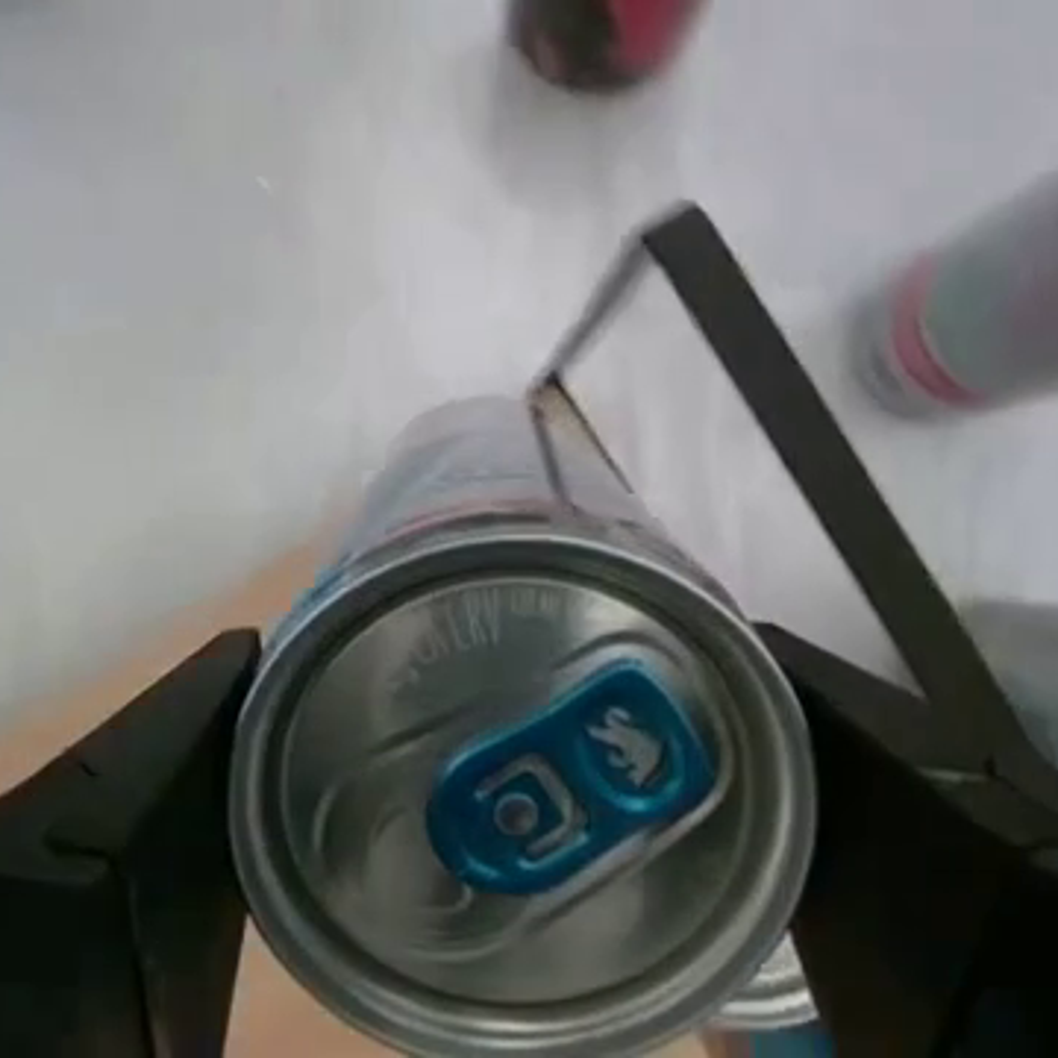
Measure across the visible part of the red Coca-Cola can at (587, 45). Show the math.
True span: about 5.3 cm
Endpoints: (515, 45), (680, 45)
Apparent span = 680 - 515 = 165 px
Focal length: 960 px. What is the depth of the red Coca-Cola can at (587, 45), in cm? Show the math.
Distance from the camera = focal length * true span / apparent span = 960 * 5.3 / 165 = 30.8 cm
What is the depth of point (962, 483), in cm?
32.9
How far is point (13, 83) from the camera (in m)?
0.341
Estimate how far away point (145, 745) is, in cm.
7.6
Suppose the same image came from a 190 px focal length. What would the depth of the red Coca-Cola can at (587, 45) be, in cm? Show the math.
Distance from the camera = focal length * true span / apparent span = 190 * 5.3 / 165 = 6.1 cm
